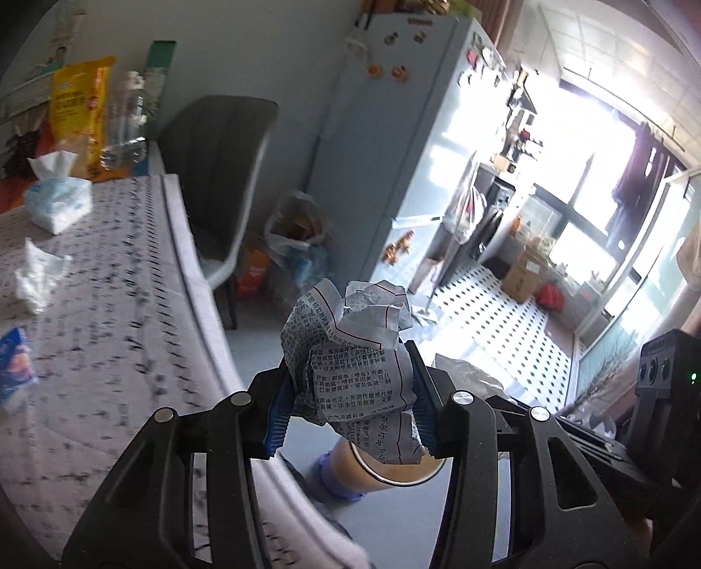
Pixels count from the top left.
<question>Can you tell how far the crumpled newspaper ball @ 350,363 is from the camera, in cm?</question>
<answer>9.1 cm</answer>
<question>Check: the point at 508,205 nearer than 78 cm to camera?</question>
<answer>no</answer>
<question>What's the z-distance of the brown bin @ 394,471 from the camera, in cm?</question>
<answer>59.5 cm</answer>
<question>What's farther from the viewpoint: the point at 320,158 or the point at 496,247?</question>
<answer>the point at 496,247</answer>
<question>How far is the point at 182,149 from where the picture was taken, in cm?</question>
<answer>71.3 cm</answer>
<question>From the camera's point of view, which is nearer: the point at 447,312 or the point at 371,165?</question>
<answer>the point at 371,165</answer>
